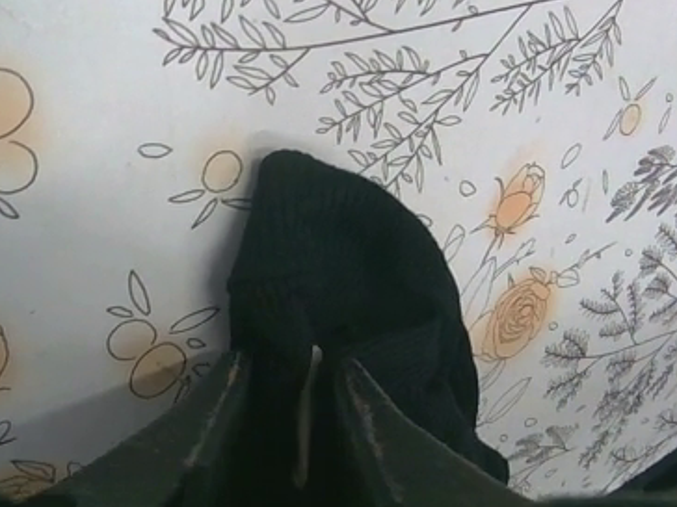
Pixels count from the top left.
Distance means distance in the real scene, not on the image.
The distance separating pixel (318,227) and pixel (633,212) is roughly 13.0 cm.
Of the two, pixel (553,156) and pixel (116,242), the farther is pixel (553,156).
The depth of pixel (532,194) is 19.9 cm.
